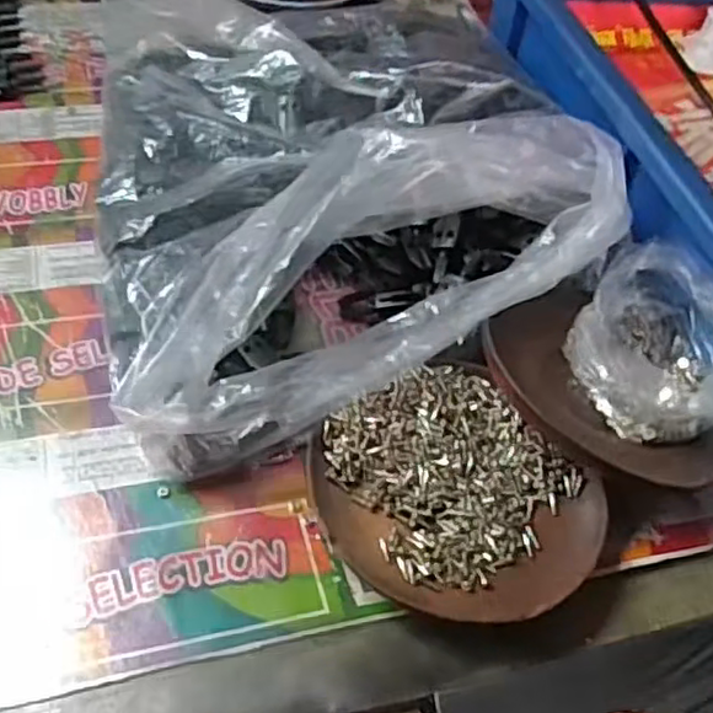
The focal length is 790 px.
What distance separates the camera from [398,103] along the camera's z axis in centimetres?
43.1

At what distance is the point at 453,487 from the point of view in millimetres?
311

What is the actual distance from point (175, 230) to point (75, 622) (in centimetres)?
18.3

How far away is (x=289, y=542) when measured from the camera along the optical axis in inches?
11.83

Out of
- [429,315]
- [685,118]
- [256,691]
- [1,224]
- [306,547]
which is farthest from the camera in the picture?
[685,118]

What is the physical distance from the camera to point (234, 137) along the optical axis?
1.336 feet

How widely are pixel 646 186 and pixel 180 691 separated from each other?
0.992ft

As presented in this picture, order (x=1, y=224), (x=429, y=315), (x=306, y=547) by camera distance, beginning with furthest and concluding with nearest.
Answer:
(x=1, y=224) > (x=429, y=315) > (x=306, y=547)

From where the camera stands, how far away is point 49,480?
303 mm

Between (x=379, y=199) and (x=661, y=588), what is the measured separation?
20.5cm

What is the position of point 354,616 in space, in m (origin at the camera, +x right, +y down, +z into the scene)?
(-0.001, 0.094, 0.283)

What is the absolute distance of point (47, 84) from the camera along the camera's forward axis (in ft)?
1.514

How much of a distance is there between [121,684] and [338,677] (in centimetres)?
7.2

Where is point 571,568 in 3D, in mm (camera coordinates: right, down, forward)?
(79, 78, 291)

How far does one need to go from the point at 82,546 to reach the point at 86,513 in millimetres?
14

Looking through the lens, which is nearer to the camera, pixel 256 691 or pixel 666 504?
pixel 256 691

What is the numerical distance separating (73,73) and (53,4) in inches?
3.05

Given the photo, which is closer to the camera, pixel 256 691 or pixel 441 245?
pixel 256 691

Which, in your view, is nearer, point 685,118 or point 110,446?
point 110,446

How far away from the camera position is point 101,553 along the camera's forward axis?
28.7cm

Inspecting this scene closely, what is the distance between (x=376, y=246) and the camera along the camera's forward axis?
395 mm

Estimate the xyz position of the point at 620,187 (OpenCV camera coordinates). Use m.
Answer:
(0.119, -0.077, 0.361)

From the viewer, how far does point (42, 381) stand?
334 mm
